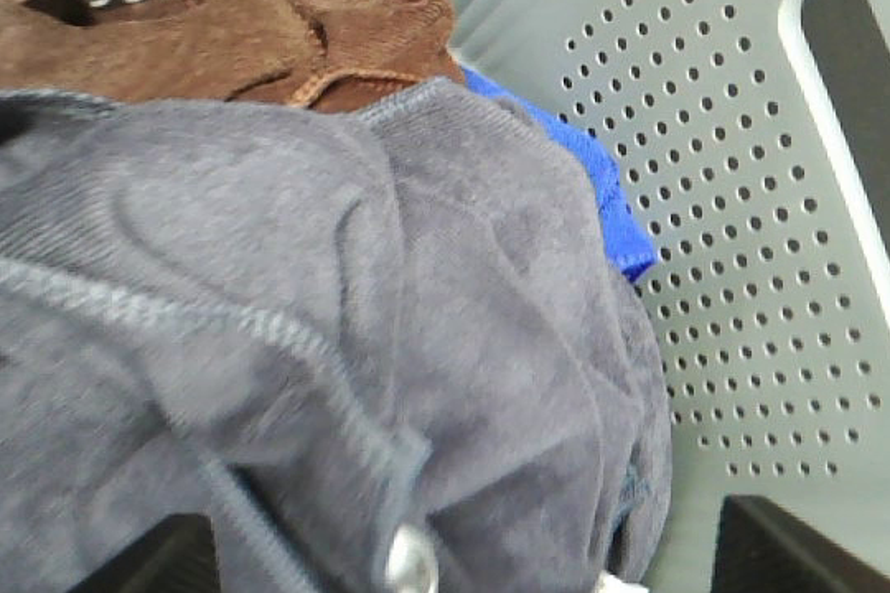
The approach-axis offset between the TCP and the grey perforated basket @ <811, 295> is 0.141 m.
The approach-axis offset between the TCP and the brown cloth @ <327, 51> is 0.142 m.
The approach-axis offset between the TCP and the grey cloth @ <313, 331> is 0.065 m.
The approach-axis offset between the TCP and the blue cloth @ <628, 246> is 0.184 m.
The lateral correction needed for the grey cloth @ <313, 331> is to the left.
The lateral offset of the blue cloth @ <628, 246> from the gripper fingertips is 0.064 m right.
